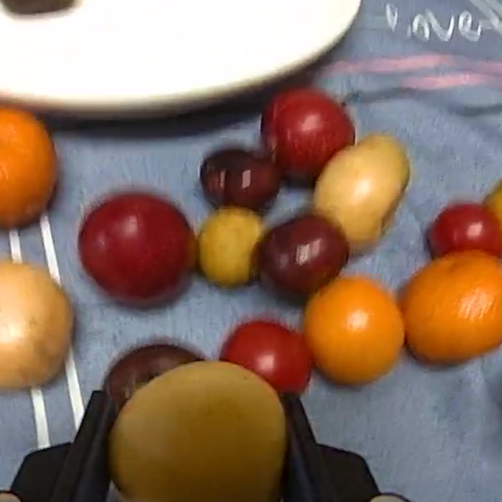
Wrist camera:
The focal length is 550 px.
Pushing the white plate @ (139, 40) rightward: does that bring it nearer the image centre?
Yes.
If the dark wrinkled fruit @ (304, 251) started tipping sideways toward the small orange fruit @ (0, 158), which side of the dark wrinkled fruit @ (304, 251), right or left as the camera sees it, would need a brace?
Left.
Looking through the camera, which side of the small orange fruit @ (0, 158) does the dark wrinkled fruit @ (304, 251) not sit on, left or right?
Left.
